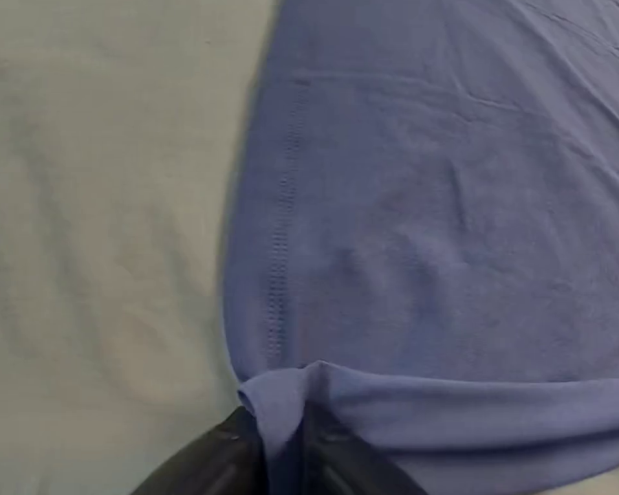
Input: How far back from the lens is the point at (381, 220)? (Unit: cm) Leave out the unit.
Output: 15.6
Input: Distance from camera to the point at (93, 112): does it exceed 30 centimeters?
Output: Nope
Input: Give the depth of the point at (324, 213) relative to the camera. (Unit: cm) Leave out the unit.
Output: 15.1
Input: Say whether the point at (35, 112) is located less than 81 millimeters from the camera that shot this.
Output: Nope
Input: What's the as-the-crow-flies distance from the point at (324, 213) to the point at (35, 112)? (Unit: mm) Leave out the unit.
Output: 141
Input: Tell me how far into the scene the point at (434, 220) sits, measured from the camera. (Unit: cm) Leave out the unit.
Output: 16.3
